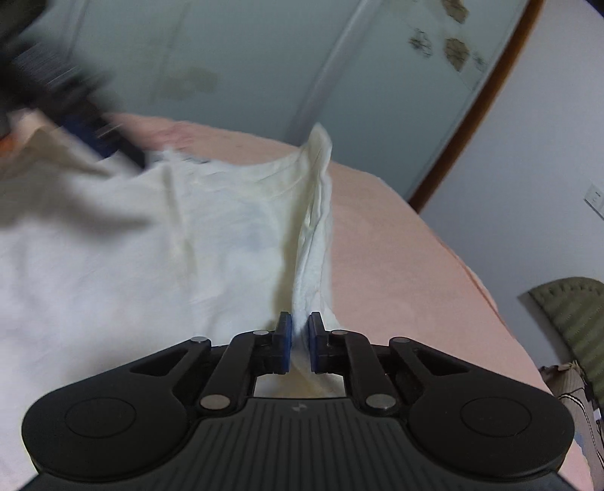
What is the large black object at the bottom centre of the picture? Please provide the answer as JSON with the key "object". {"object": "robotic gripper"}
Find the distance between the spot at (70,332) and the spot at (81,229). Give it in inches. approx 3.9 inches
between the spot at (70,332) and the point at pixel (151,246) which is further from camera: I think the point at pixel (151,246).
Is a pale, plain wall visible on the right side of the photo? Yes, it is visible.
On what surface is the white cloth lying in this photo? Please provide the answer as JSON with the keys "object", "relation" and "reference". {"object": "white cloth", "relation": "on", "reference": "pink bedding"}
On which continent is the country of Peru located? Peru is located in South America.
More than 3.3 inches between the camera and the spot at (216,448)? no
